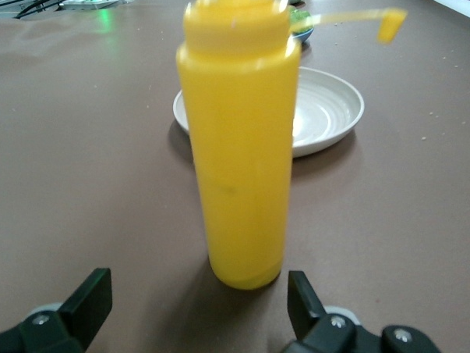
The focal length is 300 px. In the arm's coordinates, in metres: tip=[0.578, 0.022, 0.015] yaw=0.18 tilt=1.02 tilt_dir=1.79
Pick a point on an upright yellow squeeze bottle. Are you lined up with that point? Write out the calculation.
Upright yellow squeeze bottle: at (238, 142)
Spot straight below the gripper: (207, 297)
Offset right in the picture ≈ 0.024 m
Offset up in the picture ≈ 0.003 m
Picture right, in the arm's axes = (cos(yaw), sin(yaw)) = (cos(0.18), sin(0.18)) = (0.984, 0.179)
Picture up, in the arm's axes = (-sin(yaw), cos(yaw)) = (-0.179, 0.984)
Move = offset right · picture right + offset up · picture up = 0.024 · (0.984, 0.179) + 0.003 · (-0.179, 0.984) = (0.023, 0.007) m
Target = tip + move = (0.578, 0.022) + (0.023, 0.007) = (0.601, 0.029) m
Distance to move = √(0.023² + 0.007²) = 0.024 m
Lined up (within 0.02 m)? 0.024 ≥ 0.02, so no
